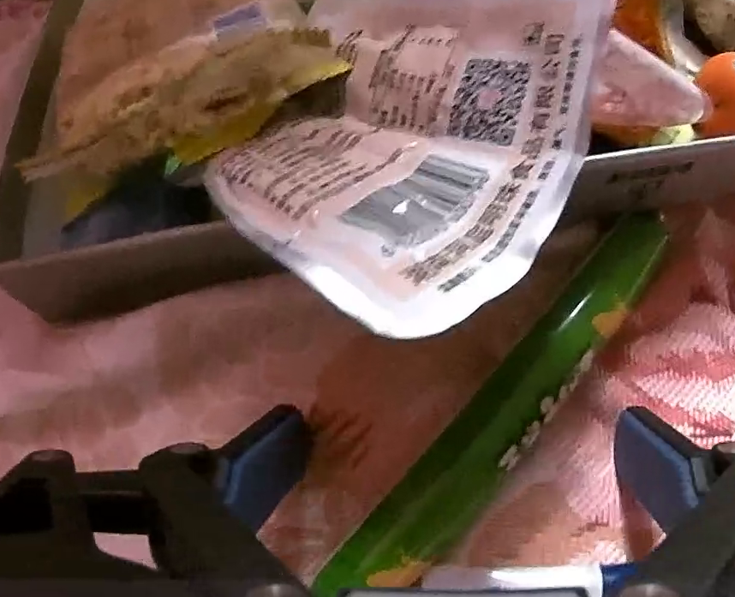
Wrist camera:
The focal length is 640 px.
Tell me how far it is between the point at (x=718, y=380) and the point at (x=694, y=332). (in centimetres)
1.5 centimetres
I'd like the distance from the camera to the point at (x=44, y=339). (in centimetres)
17.7 centimetres
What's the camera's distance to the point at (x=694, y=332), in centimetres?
15.8 centimetres
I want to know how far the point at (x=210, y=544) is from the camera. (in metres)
0.075 metres
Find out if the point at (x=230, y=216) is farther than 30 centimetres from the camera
No
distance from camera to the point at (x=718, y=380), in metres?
0.151 metres
